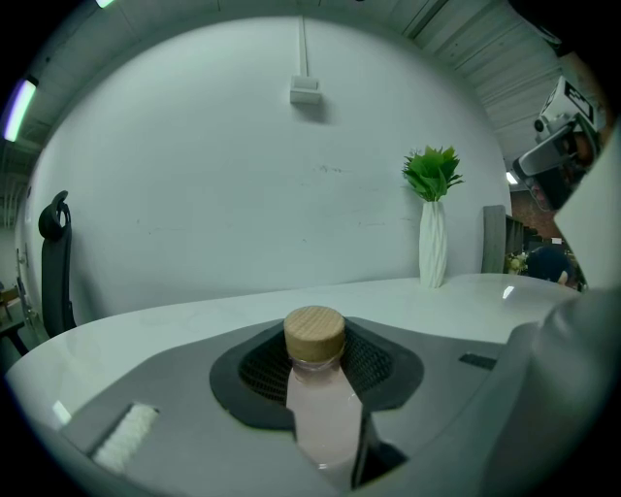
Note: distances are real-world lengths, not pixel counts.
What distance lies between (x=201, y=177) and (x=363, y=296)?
502 mm

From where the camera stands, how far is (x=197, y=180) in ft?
0.99

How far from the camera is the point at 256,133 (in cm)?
31.7

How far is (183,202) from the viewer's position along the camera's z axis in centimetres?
30.0

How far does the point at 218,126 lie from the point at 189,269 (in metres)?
0.40

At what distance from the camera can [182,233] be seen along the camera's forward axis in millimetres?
307

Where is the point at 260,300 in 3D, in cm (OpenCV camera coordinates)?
(-11.7, 11.8, 30.7)

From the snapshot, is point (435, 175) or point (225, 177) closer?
point (435, 175)

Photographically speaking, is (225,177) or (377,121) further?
(377,121)

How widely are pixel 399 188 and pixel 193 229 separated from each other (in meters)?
0.60

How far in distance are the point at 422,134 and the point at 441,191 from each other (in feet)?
1.27

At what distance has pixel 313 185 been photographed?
359mm

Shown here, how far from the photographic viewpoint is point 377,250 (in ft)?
1.34

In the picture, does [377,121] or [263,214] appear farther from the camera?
[377,121]

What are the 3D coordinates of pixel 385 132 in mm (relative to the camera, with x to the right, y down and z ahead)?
(242, -384, 382)

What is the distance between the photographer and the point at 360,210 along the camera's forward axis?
388 mm

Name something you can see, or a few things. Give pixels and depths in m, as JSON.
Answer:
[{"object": "vase", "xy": [432, 245], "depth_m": 0.297}]

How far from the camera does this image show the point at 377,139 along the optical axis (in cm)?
37.9
